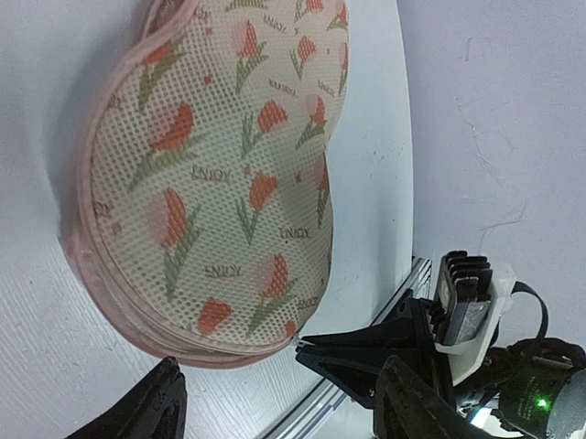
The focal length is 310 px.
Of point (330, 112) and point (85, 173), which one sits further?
point (330, 112)

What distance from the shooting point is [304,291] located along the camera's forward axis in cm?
19.8

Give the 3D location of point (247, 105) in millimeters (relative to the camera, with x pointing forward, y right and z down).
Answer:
(178, -22, -65)

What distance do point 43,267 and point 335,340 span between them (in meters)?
0.195

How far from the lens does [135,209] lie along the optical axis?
0.139 metres

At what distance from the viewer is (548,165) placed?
1.340ft

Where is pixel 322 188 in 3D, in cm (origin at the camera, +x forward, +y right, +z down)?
(22.2, 2.7, -1.8)

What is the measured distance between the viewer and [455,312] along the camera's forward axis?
5.43 inches

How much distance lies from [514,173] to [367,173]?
0.305 metres

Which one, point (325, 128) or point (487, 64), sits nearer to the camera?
point (325, 128)

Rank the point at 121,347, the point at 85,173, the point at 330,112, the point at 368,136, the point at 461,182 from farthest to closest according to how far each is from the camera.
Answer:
1. the point at 461,182
2. the point at 368,136
3. the point at 330,112
4. the point at 121,347
5. the point at 85,173

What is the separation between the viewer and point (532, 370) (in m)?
0.153

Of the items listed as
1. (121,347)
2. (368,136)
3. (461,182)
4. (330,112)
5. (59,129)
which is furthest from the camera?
(461,182)

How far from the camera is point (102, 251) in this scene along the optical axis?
0.129 m

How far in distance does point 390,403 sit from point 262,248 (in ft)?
0.394

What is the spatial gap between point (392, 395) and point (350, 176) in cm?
32.4

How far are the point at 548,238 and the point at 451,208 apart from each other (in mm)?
213

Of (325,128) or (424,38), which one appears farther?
(424,38)

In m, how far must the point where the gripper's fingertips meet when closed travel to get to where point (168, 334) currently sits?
0.082

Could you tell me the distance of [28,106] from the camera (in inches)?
5.10

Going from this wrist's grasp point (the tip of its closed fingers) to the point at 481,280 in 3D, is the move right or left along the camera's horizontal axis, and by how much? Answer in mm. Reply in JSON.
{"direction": "right", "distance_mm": 101}

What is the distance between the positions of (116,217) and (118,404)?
0.094 meters

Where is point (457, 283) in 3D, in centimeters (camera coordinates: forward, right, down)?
(13.7, 8.5, 3.4)

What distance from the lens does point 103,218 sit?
129 millimetres

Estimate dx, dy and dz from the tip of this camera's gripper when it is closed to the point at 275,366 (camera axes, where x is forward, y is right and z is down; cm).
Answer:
(24.1, -1.1, 12.3)

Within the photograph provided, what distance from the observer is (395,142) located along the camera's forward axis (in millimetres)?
477

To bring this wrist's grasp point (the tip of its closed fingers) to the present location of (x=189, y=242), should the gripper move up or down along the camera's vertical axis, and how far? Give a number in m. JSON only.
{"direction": "up", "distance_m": 0.038}
